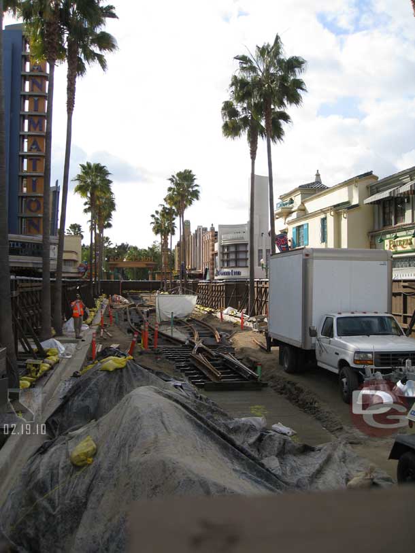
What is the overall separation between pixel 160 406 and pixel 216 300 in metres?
38.3

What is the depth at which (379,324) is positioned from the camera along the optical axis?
11938 millimetres

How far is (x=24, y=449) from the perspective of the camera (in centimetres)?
738

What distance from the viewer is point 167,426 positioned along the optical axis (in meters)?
4.79

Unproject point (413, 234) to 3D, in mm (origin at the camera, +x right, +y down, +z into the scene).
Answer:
(10241, -2092, 24828)

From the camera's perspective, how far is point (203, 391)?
13.2 meters

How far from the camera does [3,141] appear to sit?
11.7m

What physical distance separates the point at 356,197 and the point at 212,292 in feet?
61.4

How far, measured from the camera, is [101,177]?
5009 centimetres

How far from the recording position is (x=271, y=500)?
5.56 ft

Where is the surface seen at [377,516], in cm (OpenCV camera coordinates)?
(54, 77, 161)

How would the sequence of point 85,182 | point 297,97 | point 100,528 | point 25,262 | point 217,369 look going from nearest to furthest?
point 100,528 → point 217,369 → point 297,97 → point 25,262 → point 85,182

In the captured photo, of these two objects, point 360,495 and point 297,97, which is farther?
point 297,97

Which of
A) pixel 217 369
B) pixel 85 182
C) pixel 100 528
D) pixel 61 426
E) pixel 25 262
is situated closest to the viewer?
pixel 100 528

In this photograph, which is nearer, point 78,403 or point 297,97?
point 78,403

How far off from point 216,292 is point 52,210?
17.8 m

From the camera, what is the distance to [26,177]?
38719mm

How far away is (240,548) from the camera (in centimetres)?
163

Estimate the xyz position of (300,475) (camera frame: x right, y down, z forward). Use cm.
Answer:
(110, 235, 592)

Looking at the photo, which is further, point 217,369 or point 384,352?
point 217,369

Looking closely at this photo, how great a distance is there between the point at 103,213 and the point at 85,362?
51106mm

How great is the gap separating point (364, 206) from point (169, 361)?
18844mm

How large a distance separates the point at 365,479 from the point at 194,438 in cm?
204
